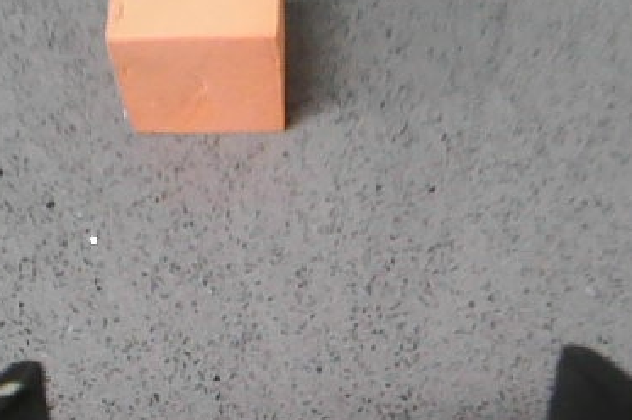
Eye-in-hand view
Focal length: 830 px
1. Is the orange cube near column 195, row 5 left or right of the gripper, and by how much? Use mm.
Close to 41 mm left.
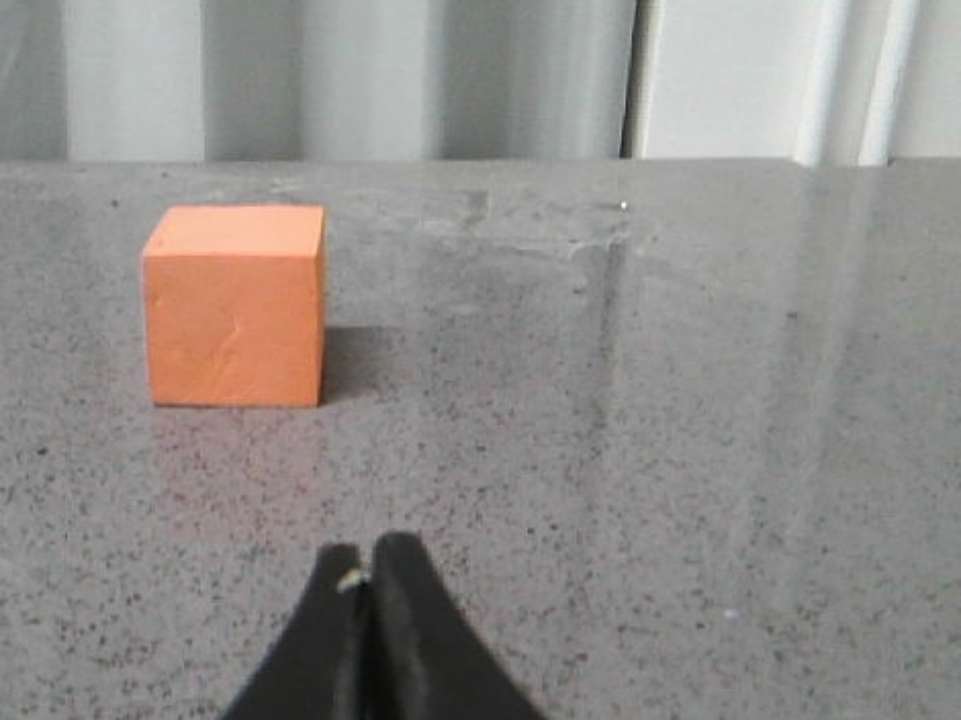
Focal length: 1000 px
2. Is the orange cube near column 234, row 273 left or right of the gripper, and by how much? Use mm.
Close to 51 mm left.
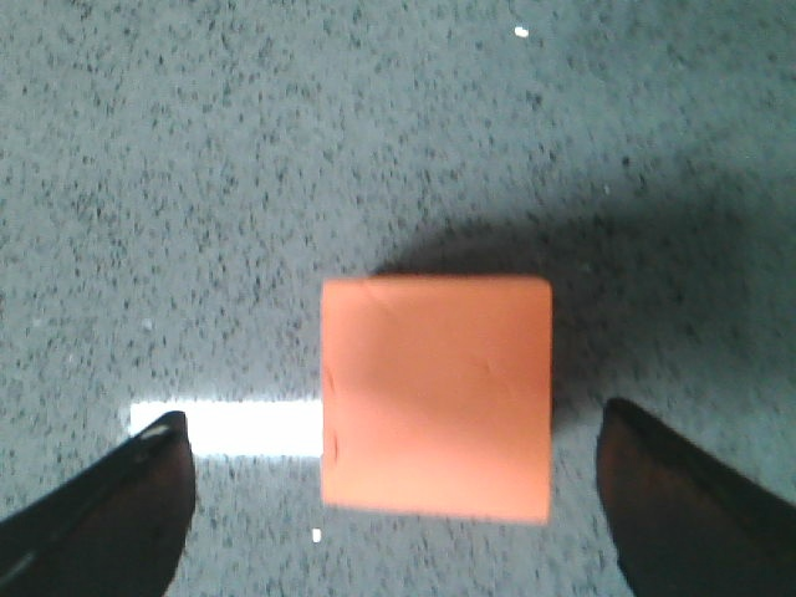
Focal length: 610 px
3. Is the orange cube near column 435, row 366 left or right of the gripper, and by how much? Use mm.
Close to 8 mm right.
